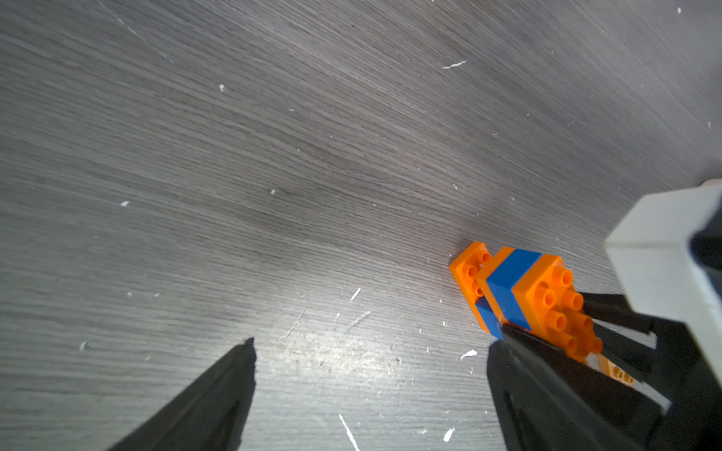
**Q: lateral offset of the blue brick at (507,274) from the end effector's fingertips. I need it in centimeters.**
right by 8.6 centimetres

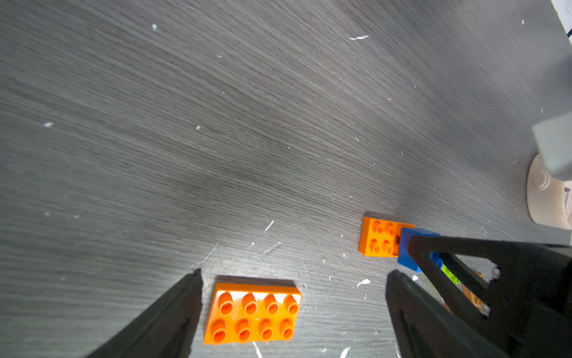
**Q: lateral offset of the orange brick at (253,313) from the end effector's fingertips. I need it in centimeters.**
left by 2.5 centimetres

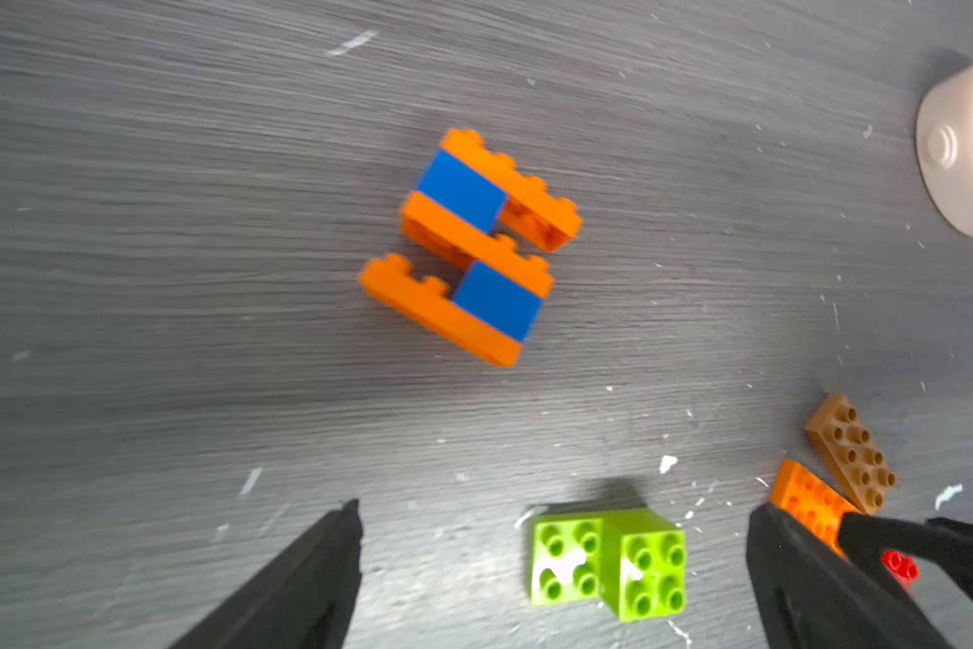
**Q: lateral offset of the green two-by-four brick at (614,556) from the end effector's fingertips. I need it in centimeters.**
right by 3.0 centimetres

